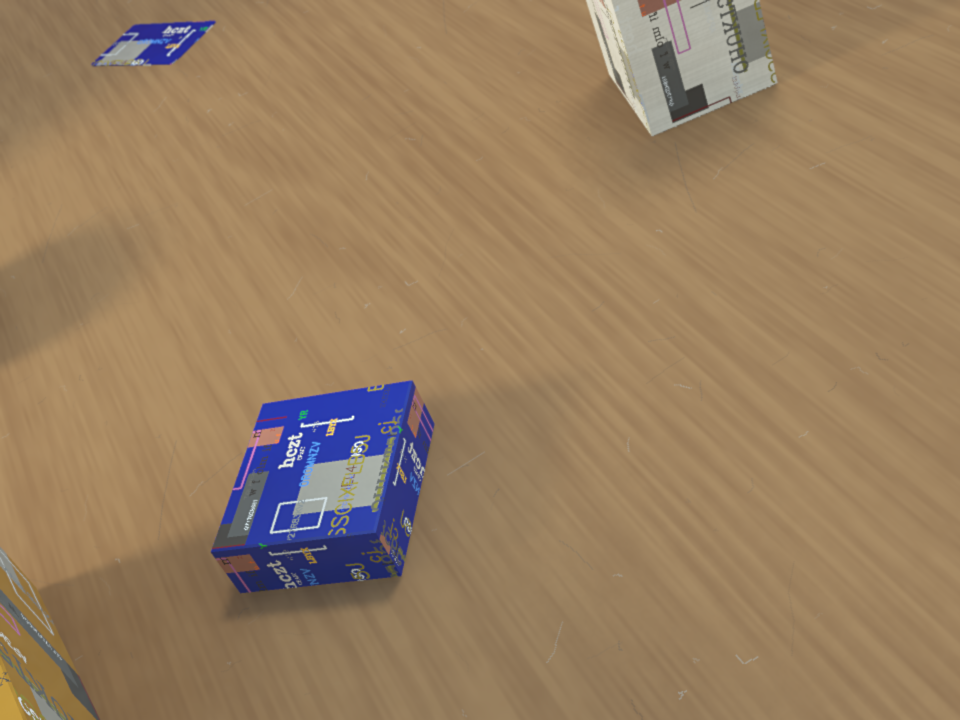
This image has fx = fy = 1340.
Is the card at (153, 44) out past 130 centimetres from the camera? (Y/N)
N
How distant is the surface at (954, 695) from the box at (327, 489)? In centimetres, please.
~23.5 centimetres
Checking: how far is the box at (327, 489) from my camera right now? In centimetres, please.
~51.1 centimetres
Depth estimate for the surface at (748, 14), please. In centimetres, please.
~63.4 centimetres
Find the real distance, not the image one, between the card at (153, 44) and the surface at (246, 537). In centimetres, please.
~55.9 centimetres
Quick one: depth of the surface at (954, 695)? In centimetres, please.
~39.6 centimetres
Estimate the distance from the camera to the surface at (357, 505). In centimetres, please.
~49.9 centimetres
